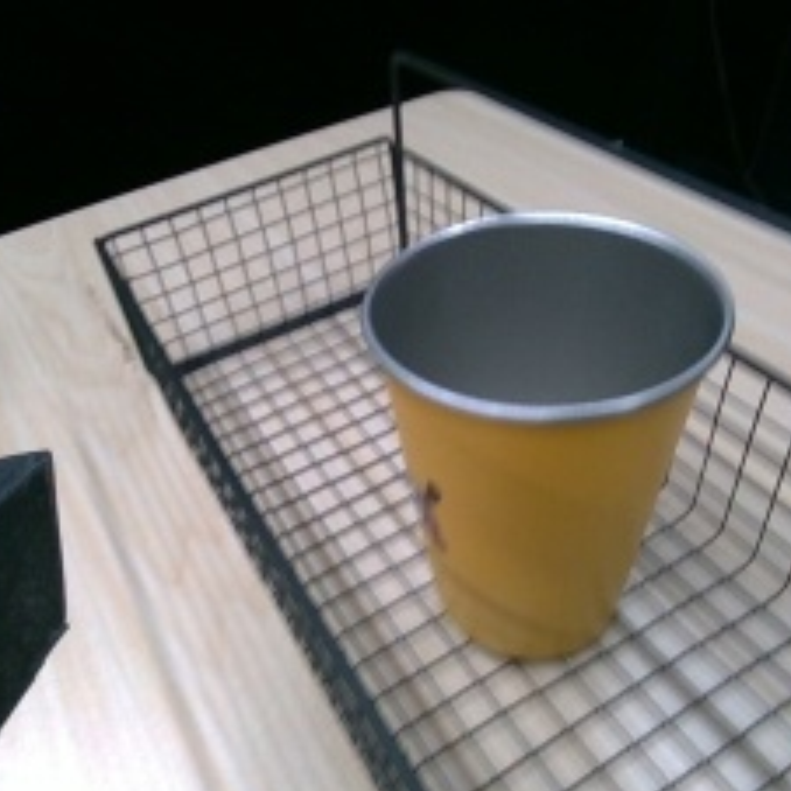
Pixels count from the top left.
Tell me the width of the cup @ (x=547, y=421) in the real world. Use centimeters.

That'd be about 7.4 centimeters.

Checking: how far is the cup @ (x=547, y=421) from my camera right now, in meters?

The camera is 0.151 meters from the cup @ (x=547, y=421).

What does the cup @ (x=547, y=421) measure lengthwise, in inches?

Maybe 4.4 inches.

